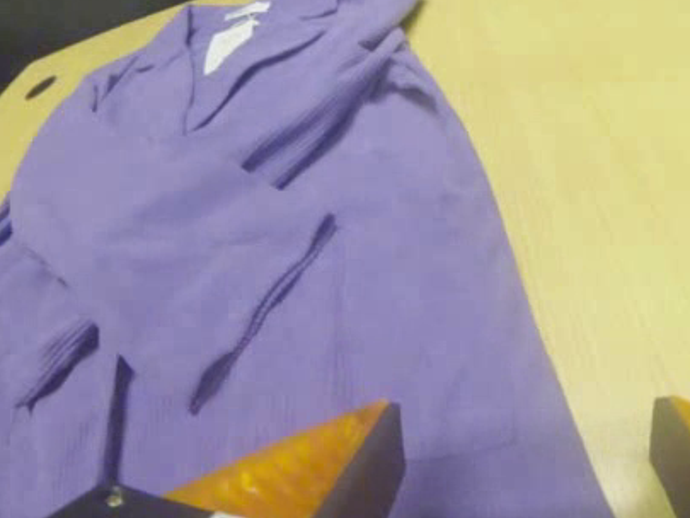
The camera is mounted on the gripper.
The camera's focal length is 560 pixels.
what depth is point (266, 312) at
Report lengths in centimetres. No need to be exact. 26 cm.
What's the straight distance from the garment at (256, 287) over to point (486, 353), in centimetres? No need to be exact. 11 cm.
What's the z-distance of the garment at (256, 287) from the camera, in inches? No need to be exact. 10 in.
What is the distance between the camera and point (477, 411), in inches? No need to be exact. 8 in.
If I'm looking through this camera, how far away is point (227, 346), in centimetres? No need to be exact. 25 cm.
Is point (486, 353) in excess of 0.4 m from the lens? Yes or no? No.
